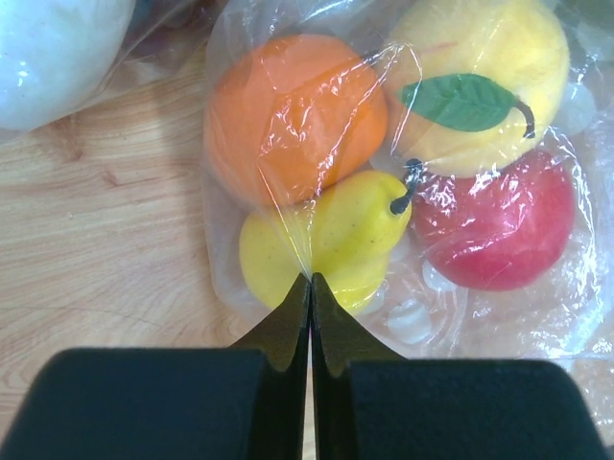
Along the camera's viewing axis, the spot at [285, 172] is 15cm out.
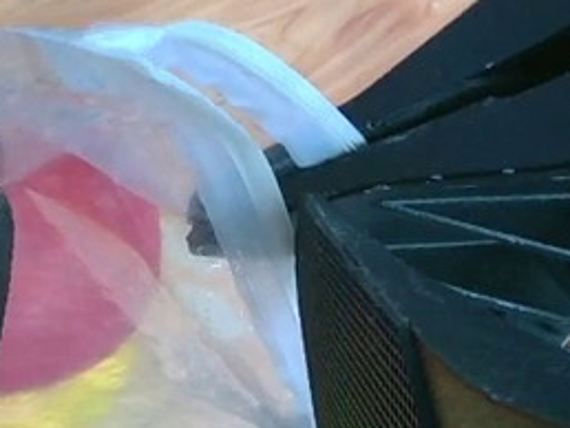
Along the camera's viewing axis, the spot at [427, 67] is 15cm out.
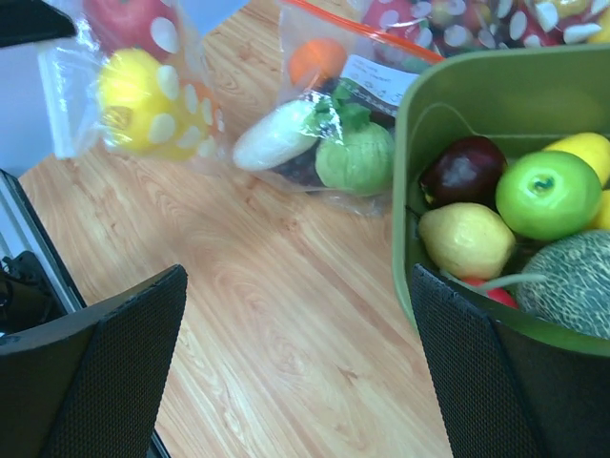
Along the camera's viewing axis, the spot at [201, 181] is 54cm out.
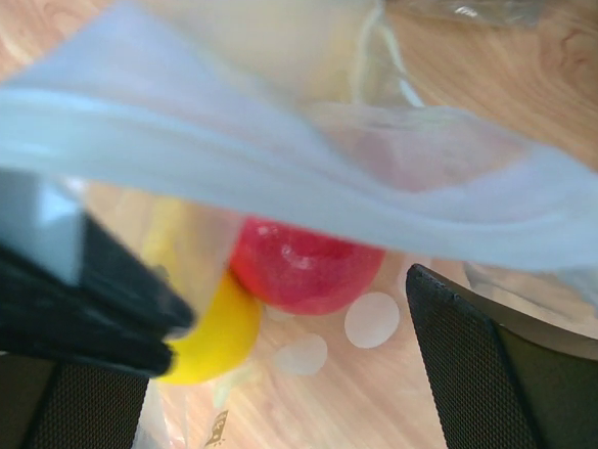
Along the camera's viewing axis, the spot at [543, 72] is 24cm out.
